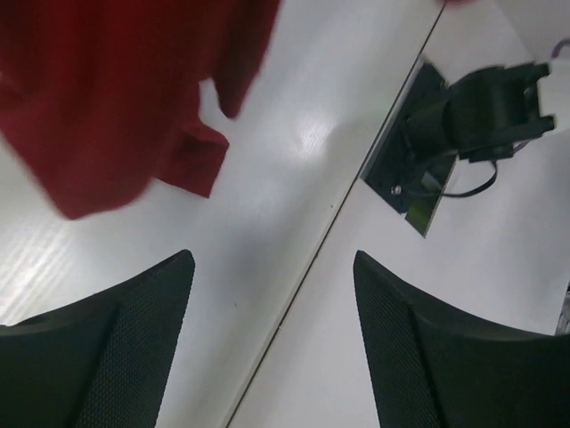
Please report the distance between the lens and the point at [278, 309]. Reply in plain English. It's 13.7 inches away.
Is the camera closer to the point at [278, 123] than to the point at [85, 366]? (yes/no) No
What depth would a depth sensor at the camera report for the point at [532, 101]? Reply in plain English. The depth is 11.9 inches.
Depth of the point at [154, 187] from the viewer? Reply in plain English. Its depth is about 11.6 inches.
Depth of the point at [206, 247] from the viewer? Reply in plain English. 12.5 inches.
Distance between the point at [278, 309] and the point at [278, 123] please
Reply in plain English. That's roughly 7.4 inches.
